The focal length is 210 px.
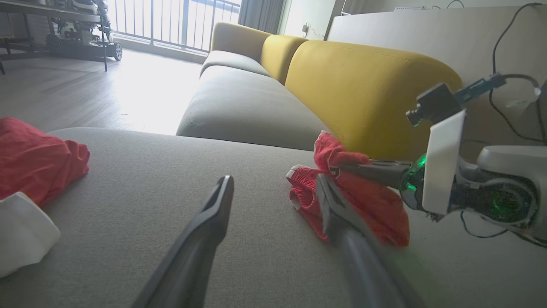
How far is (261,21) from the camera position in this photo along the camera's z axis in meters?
3.300

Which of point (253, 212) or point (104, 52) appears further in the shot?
point (104, 52)

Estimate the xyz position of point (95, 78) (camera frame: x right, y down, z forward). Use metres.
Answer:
(-1.501, -0.716, 1.690)

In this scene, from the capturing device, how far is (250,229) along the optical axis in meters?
0.261

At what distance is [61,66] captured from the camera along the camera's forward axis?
5.708 ft

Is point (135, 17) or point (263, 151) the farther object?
point (135, 17)

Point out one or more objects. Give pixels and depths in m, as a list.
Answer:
- garment (376, 205): 0.273 m

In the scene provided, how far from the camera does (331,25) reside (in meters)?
1.720

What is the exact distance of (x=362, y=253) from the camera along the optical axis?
0.065 meters

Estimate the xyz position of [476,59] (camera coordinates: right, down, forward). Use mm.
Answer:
(696, -358, 678)

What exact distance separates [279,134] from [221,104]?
22.9 centimetres

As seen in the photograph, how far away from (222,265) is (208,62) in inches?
69.38

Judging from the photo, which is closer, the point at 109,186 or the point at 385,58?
the point at 109,186

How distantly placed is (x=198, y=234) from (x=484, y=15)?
109.0 cm

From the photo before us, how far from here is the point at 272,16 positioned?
328.4 cm

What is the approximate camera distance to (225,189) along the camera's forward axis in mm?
92

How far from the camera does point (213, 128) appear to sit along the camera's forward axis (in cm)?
62.3

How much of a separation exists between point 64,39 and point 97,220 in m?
2.953
